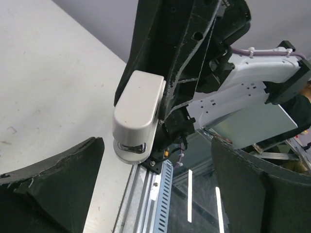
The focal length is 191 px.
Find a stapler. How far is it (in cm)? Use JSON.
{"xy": [138, 114], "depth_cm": 10.3}
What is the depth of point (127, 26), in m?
0.67
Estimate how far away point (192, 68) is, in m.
0.19
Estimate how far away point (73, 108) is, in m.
0.44
